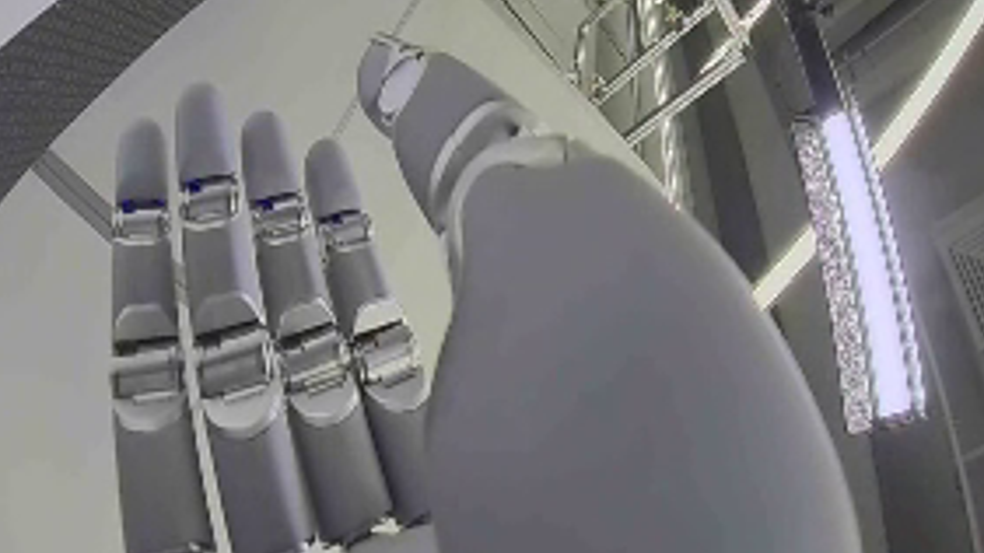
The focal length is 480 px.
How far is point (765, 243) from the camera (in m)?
2.688
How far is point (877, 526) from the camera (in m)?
1.918
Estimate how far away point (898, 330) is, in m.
0.480
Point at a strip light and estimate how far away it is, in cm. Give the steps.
Position in the image: (856, 274)
Edges: (833, 113), (888, 420)
Span in pixels = √((888 - 833)² + (420 - 113)²) = 312 px
Real span ≈ 36.3 cm
Distance = focal length × real span / span in pixels = 480 × 36.3 / 312 = 55.8 cm
